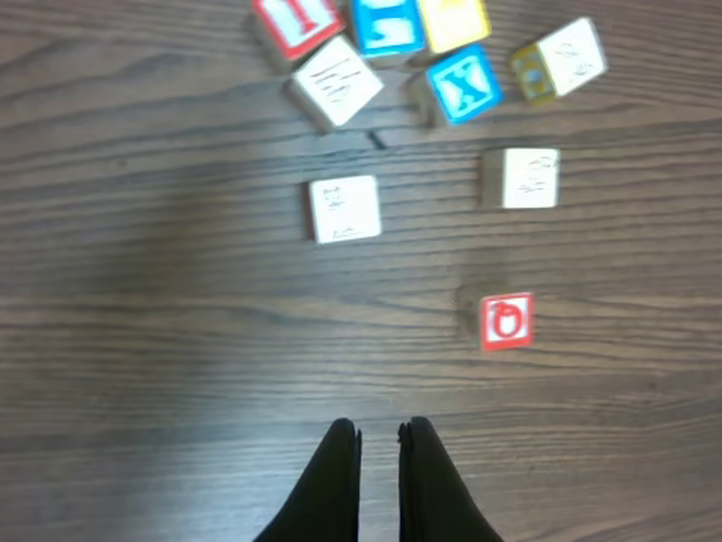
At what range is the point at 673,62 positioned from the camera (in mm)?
290

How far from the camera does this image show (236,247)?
0.26 metres

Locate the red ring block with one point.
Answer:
(507, 319)

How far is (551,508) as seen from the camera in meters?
0.33

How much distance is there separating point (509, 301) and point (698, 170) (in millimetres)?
167

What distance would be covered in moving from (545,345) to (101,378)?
25.5 centimetres

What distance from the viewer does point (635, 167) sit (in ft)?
0.97

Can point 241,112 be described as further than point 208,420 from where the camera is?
No

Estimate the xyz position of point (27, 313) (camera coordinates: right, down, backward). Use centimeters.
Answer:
(-16.3, 2.1, -24.1)

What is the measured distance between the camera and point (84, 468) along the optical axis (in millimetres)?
259

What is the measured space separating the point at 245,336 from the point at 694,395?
31.1 centimetres

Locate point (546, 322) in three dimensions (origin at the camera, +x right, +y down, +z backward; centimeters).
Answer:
(11.6, 3.2, -30.2)

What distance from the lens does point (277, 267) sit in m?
0.26

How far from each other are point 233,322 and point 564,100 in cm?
22.6

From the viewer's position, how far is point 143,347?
0.837ft

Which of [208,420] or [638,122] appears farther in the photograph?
[638,122]

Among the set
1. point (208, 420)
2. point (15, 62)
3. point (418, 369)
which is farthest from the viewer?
point (418, 369)

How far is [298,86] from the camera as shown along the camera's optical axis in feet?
0.74
